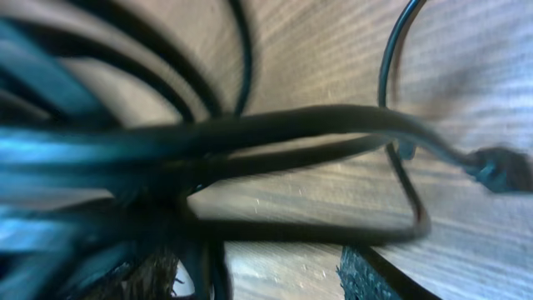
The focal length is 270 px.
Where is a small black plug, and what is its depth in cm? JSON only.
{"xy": [502, 174], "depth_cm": 13.1}
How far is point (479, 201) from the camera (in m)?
0.139
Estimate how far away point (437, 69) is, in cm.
15.0
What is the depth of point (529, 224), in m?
0.125
